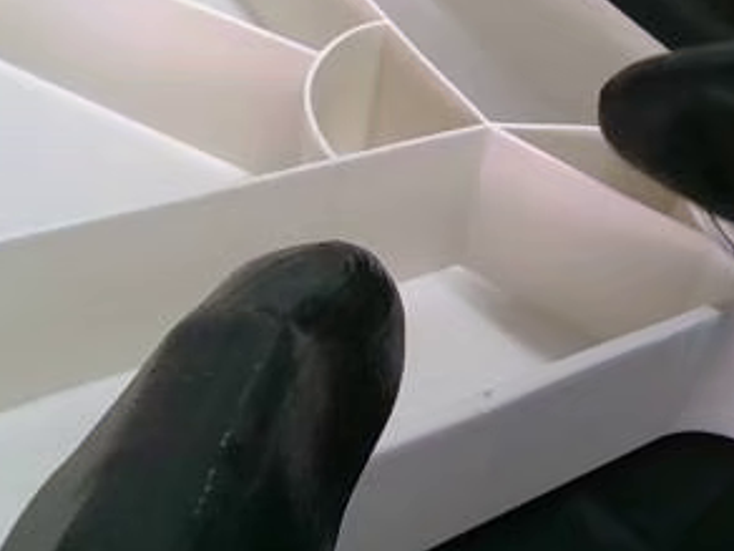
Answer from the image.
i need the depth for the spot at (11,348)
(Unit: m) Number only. 0.15
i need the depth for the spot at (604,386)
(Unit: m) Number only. 0.14
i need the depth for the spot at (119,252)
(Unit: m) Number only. 0.15
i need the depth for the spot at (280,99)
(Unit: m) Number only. 0.19
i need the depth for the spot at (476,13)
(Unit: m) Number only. 0.23
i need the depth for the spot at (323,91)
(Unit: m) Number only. 0.19
